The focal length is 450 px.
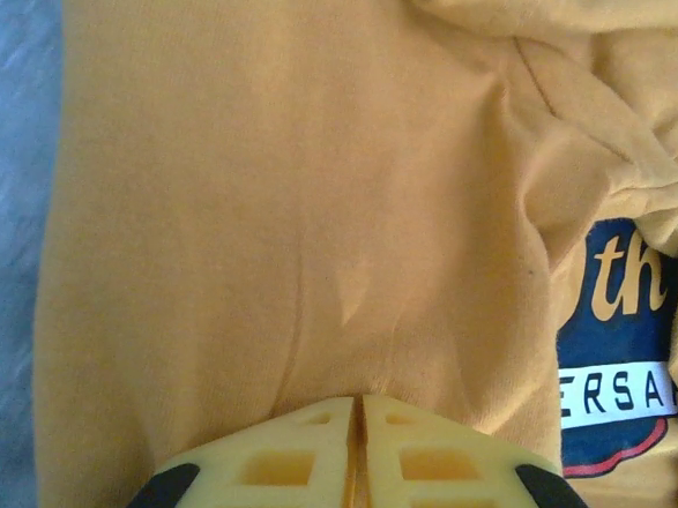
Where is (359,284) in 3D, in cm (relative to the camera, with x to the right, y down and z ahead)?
(0.4, 0.6, 9.5)

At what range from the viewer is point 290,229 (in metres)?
0.089

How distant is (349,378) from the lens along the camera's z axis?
92 millimetres

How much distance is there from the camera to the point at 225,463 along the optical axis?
65 millimetres

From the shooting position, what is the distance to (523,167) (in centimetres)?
10.5

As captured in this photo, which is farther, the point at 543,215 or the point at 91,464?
the point at 543,215

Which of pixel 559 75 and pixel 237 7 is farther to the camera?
pixel 559 75

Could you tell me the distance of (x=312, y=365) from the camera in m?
0.089

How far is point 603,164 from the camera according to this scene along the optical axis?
112mm

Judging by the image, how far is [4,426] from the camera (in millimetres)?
69

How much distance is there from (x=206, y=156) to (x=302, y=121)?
0.020 metres

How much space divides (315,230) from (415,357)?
3.5 cm

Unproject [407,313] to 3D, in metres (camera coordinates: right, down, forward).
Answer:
(0.015, 0.013, 0.099)

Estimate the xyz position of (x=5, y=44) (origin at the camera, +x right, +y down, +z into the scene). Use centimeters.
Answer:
(-5.0, -3.1, 6.8)

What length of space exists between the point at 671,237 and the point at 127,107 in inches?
6.00

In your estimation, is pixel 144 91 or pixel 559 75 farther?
pixel 559 75

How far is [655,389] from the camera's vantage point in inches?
5.59

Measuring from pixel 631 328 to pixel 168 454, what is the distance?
13.5 cm

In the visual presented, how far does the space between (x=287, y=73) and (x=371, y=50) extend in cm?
2.0

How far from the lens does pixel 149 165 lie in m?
0.078

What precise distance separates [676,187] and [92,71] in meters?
0.143
